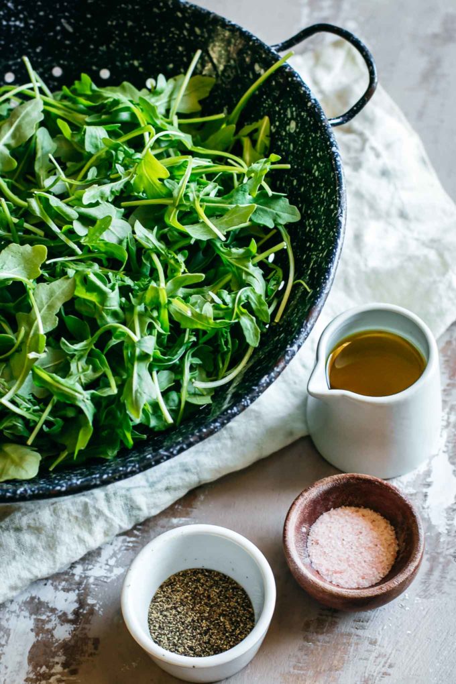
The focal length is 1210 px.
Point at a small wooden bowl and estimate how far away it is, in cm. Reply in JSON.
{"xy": [364, 499], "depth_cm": 62.7}
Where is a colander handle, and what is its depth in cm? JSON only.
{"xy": [356, 45], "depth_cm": 65.7}
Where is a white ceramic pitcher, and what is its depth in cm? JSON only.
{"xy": [377, 417], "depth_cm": 60.6}
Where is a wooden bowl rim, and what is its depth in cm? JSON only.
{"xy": [326, 585], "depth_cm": 58.9}
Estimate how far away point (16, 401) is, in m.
0.57
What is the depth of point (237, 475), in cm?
66.1
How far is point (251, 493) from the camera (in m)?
0.65
